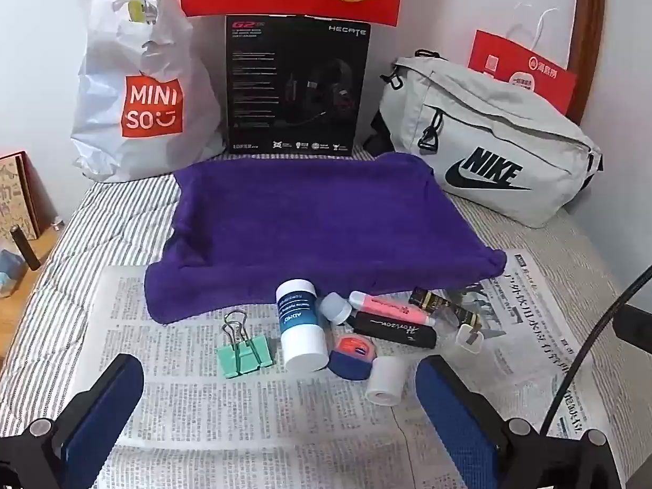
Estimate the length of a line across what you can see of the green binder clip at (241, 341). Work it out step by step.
Real size ≈ 3.7 cm
Edge pixels: (217, 348), (259, 336)
Apparent size = sqrt((259 - 217)^2 + (348 - 336)^2) = 44 px
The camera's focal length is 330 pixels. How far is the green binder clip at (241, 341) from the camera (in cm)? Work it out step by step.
Distance from the camera = focal length * real size / apparent size = 330 * 3.7 / 44 = 27.8 cm
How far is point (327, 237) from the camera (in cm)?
37.5
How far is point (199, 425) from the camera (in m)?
0.22
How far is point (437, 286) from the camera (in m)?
0.33
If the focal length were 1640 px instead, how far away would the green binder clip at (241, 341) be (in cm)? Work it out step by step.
Distance from the camera = focal length * real size / apparent size = 1640 * 3.7 / 44 = 137.9 cm
